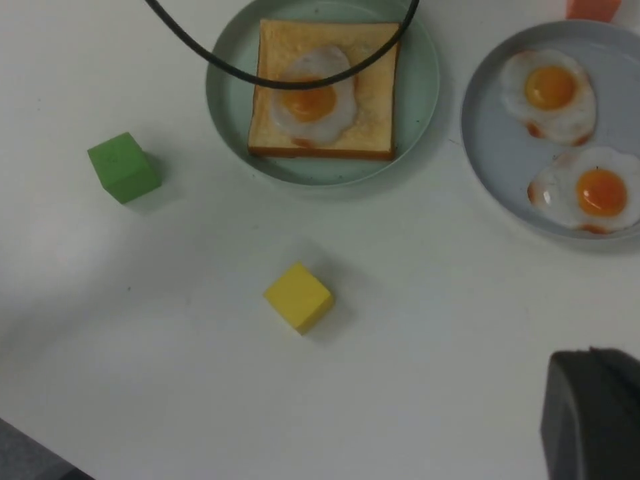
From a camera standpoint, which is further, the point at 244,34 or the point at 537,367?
the point at 244,34

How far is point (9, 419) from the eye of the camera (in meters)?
0.443

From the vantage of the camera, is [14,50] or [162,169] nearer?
[162,169]

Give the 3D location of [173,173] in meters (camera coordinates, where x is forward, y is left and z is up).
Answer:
(0.491, 0.117, 0.053)

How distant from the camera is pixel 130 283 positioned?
46.5 centimetres

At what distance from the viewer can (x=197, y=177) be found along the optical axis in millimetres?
488

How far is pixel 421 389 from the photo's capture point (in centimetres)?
42.5

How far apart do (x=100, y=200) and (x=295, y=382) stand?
21.2cm

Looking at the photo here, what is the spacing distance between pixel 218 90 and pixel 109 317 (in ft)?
0.655

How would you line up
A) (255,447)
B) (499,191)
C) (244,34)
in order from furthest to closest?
(244,34), (499,191), (255,447)

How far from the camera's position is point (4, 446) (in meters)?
1.176

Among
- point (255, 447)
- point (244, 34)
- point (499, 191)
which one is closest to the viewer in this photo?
point (255, 447)

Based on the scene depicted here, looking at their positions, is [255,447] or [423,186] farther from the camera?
[423,186]

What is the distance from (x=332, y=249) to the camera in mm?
462

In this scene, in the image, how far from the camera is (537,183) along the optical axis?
1.507 ft

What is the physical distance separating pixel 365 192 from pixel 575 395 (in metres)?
0.387

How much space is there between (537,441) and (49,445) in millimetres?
341

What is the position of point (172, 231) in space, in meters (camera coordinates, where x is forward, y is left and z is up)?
(0.475, 0.114, 0.006)

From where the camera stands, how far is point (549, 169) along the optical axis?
461mm

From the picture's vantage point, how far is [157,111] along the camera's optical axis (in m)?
0.509

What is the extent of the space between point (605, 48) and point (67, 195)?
44.9cm

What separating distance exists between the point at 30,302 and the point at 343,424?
0.252 meters

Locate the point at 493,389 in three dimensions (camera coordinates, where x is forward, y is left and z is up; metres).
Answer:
(0.421, -0.123, -0.105)
